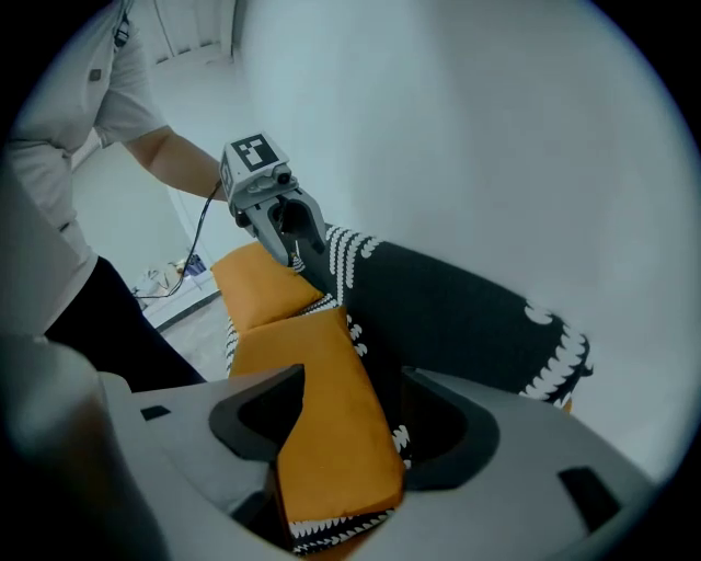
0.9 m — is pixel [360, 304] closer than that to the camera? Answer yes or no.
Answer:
yes
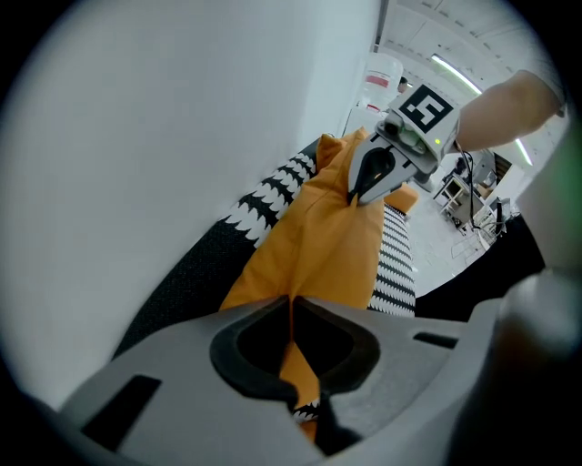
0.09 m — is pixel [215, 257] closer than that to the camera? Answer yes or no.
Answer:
no
